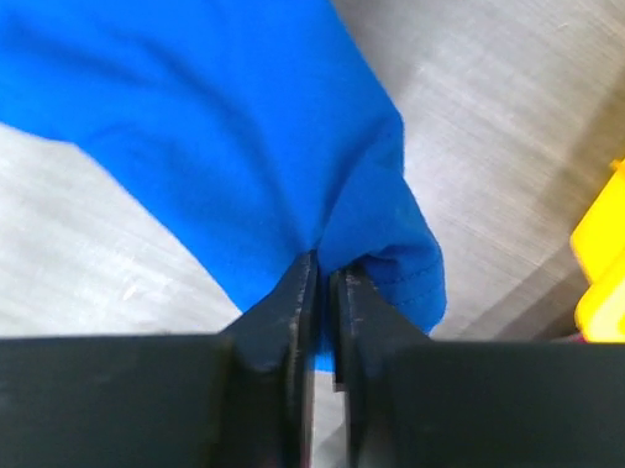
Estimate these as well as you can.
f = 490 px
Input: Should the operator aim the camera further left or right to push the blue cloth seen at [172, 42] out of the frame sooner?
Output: Right.
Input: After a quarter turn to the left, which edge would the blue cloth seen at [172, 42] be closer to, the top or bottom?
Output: Bottom.
